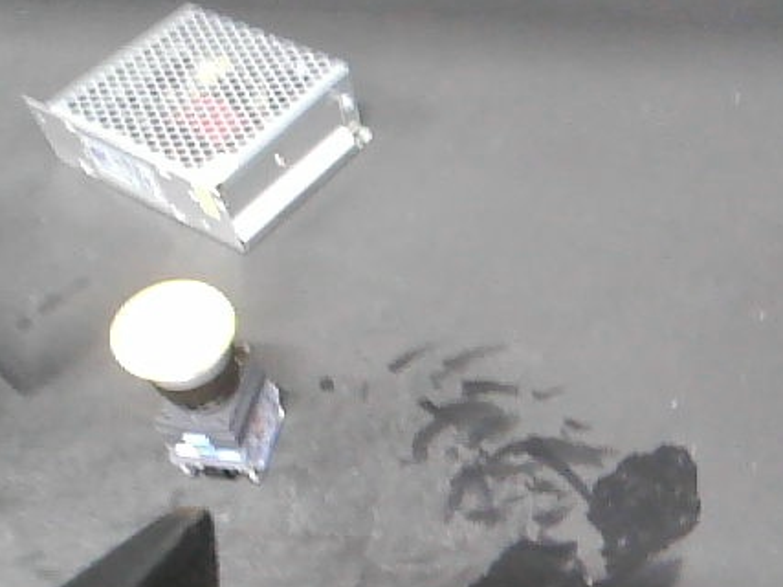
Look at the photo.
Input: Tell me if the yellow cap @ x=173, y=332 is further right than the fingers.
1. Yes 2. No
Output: 2
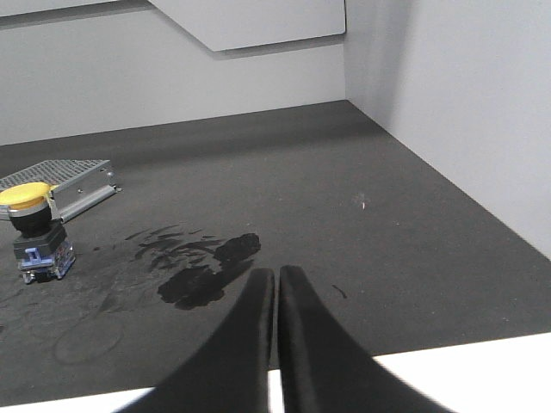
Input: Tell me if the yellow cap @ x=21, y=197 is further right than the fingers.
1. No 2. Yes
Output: 1
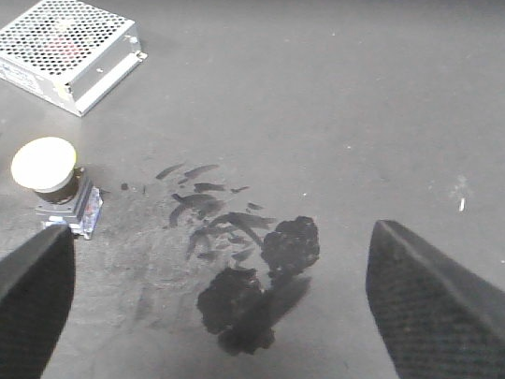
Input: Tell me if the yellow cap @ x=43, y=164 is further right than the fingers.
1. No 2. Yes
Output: 1
